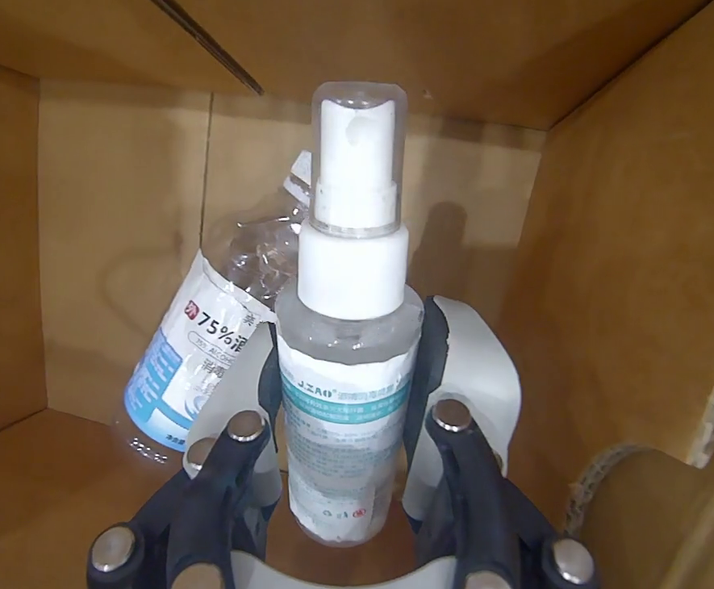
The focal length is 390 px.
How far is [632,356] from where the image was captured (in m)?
0.08

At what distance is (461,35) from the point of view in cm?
11.8

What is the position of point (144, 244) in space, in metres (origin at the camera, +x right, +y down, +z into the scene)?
(-0.129, -0.030, 0.232)

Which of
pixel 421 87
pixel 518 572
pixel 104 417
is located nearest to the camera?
pixel 518 572

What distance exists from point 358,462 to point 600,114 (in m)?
0.13

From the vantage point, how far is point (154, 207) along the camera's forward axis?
228 mm

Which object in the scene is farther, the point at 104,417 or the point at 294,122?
the point at 104,417

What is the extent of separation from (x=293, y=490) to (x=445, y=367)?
2.78 inches

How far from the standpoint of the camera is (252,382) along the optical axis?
9.9cm

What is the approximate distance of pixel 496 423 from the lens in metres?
0.09

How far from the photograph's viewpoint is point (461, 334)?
0.344 feet

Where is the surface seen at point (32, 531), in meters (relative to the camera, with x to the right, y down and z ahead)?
(-0.157, 0.113, 0.165)

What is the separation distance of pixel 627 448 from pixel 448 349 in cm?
4.4

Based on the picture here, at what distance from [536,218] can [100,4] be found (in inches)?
7.18

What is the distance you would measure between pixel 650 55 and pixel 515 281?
0.11m

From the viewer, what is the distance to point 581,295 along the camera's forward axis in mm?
112

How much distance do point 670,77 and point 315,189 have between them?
85mm

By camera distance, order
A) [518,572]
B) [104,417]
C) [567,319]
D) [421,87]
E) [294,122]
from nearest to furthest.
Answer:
[518,572] → [567,319] → [421,87] → [294,122] → [104,417]

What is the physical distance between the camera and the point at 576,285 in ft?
0.39

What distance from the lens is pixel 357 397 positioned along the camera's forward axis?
0.311 feet

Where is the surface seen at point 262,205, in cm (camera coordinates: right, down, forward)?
(-5.4, -4.9, 22.0)

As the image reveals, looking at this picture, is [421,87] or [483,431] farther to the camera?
[421,87]
